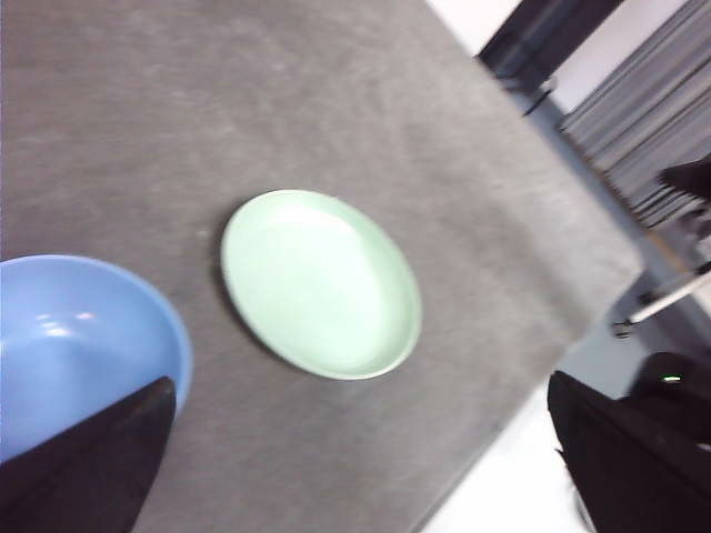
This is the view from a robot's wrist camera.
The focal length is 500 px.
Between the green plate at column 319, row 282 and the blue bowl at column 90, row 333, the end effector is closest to the blue bowl.
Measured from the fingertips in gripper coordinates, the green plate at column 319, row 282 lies 4.4 cm left, 11.2 cm down and 34.2 cm forward.
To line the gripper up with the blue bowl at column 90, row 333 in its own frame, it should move 19.0 cm left and 9.5 cm down.
